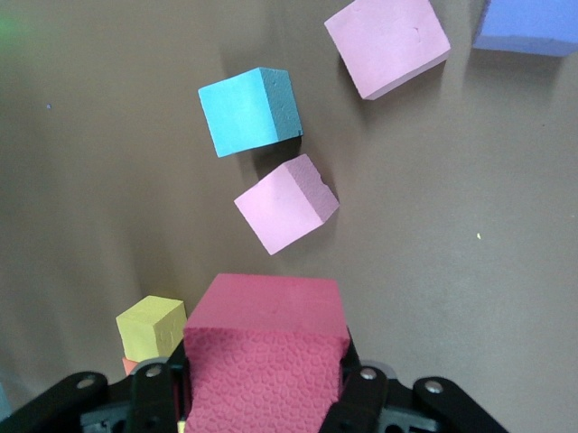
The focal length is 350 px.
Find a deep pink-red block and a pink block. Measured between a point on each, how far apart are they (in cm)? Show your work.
Deep pink-red block: at (267, 337), depth ≈ 12.5 cm
Pink block: at (290, 203), depth ≈ 29.2 cm
Gap in the image plane ≈ 5.7 cm
Depth gap = 29.2 − 12.5 = 16.7 cm
Straight-line distance = √(gap in the image plane² + depth gap²) = √(5.7² + 16.7²) = 17.6 cm
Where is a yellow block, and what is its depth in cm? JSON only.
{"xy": [151, 325], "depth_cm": 40.9}
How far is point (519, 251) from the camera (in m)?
0.29
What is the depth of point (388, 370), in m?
0.37
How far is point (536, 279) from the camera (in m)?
0.30
